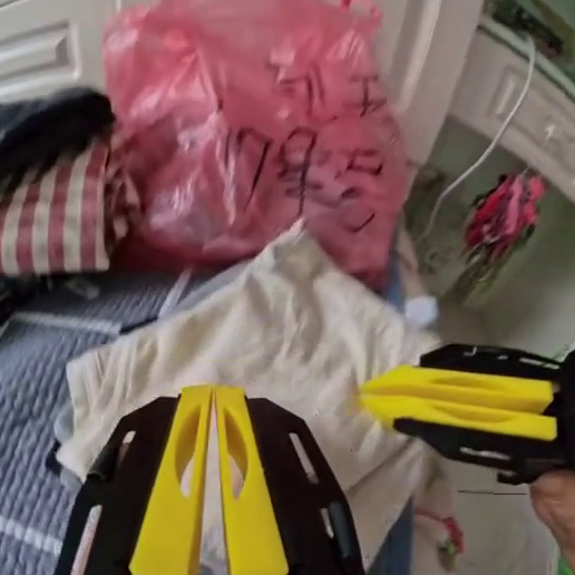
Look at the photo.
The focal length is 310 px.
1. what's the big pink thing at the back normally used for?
it's a plastic bag, used for holding or carrying things.
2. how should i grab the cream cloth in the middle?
pinch an edge or fold and lift gently
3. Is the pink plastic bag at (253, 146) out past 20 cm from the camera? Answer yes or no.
Yes
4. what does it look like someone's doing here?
handling or sorting clothes with grippers
